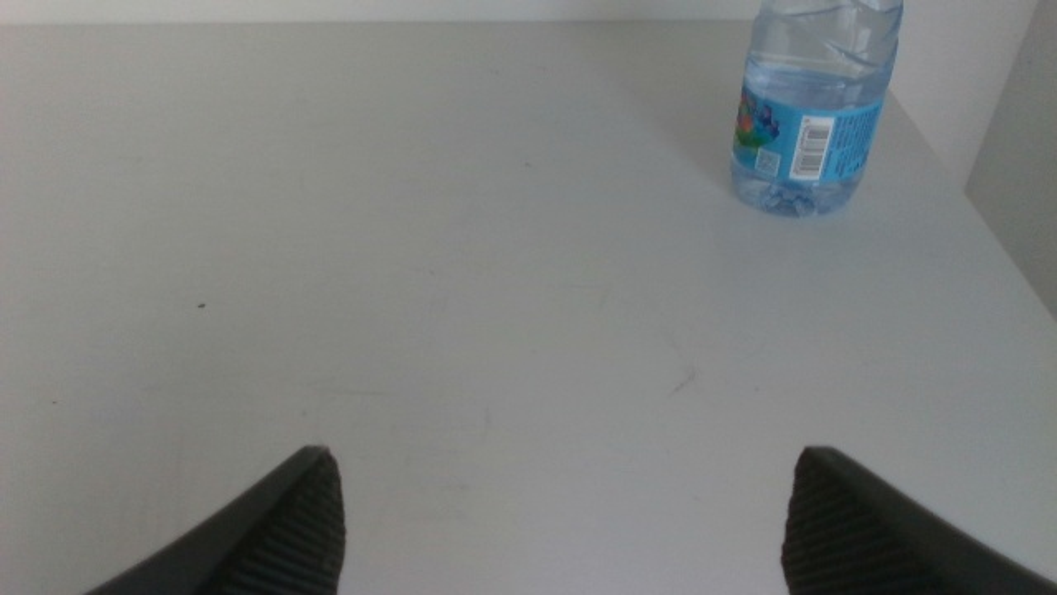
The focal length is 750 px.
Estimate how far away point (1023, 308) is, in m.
0.328
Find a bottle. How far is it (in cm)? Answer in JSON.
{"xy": [820, 60], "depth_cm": 32.3}
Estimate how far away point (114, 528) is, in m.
0.254
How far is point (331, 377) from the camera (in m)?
0.304
